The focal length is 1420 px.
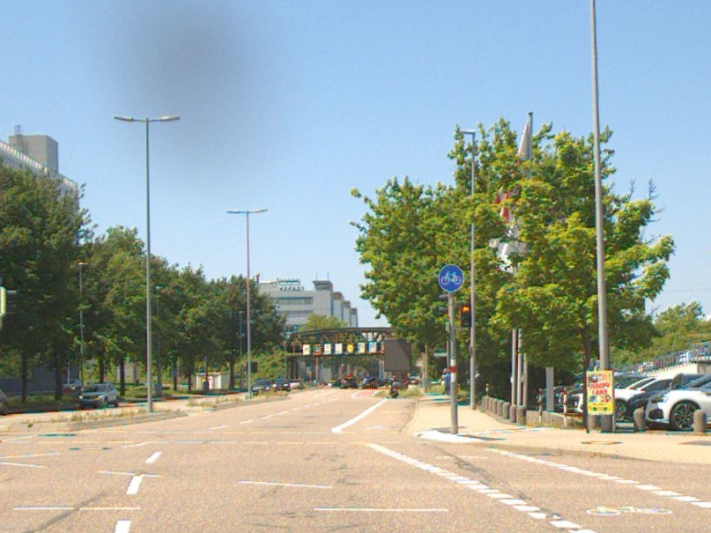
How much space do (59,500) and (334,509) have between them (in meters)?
3.22

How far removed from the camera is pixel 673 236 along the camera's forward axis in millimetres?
32484

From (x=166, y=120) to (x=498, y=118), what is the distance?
761 inches

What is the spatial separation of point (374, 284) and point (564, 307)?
46908 mm

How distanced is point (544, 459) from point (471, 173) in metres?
44.4

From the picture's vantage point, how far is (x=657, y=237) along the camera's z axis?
3431 centimetres

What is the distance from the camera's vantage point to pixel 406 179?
66.0 metres

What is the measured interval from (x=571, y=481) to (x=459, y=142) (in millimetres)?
48964

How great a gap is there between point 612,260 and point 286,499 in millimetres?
18989

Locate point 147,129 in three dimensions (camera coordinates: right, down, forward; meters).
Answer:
(-7.42, -4.62, 52.01)

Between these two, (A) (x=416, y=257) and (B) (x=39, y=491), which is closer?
(B) (x=39, y=491)

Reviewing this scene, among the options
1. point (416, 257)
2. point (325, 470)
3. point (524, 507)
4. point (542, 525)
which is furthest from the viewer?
point (416, 257)

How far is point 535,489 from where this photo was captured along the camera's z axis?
55.4ft

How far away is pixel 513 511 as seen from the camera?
14.4 metres

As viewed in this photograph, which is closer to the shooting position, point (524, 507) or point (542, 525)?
point (542, 525)

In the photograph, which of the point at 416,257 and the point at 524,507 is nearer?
the point at 524,507

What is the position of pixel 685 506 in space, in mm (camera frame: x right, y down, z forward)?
(3493, 2408, 14769)

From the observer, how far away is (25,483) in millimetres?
18566

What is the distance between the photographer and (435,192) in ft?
215

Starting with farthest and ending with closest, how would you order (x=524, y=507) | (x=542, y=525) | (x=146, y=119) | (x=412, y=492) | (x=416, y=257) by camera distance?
(x=416, y=257)
(x=146, y=119)
(x=412, y=492)
(x=524, y=507)
(x=542, y=525)

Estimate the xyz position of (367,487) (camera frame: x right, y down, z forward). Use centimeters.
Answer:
(16, 261, 1755)

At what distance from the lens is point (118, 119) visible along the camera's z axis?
5187 centimetres

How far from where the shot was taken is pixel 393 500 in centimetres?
1562
